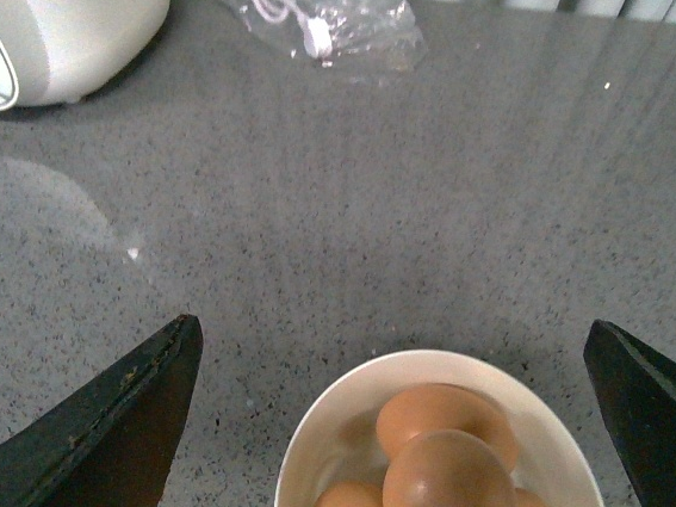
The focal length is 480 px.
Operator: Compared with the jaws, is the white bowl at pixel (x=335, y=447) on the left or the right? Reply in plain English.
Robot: To center on the white bowl, the arm must translate left.
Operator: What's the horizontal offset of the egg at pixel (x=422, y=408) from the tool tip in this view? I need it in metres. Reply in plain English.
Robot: Compared with the fingertips, the egg at pixel (x=422, y=408) sits off to the side by 0.022 m right.
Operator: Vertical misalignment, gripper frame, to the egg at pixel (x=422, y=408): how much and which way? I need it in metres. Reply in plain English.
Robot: The up/down move of the end effector in its own frame that lines it up with the egg at pixel (x=422, y=408) is 0.089 m down.
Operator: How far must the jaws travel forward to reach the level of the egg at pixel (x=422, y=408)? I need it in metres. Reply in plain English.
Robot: Projected onto the approach axis, the distance from the fingertips to the egg at pixel (x=422, y=408) comes to 0.053 m.
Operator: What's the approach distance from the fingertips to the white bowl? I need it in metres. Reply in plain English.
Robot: The forward distance from the fingertips along the gripper's pointing direction to the white bowl is 0.048 m.
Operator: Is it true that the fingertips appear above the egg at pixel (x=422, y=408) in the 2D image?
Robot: Yes.
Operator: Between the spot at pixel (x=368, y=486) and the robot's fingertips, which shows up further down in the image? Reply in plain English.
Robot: In the image, the spot at pixel (x=368, y=486) appears further down.
